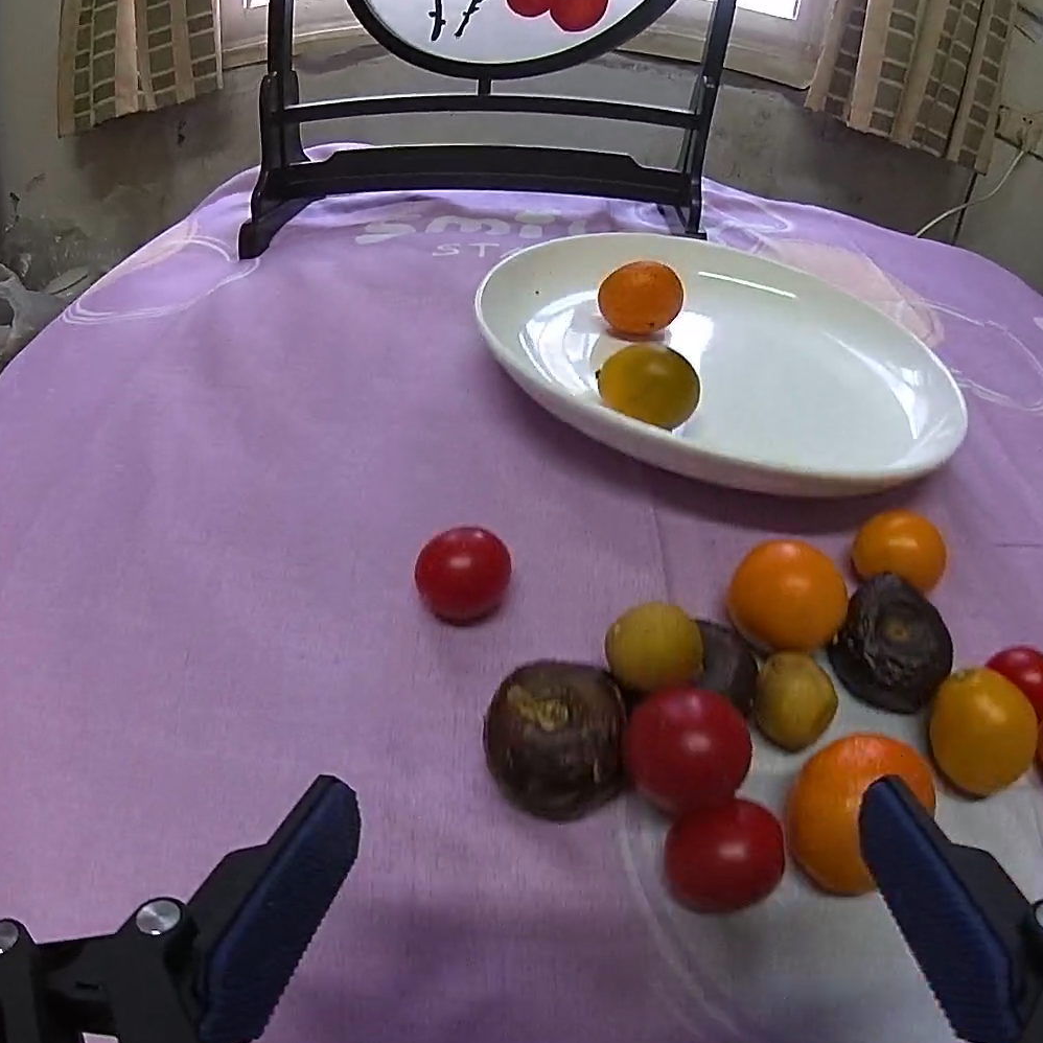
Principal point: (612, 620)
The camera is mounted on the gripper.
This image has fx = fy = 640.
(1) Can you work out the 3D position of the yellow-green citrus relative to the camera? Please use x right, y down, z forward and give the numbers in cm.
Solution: (1.7, -8.7, 24.2)
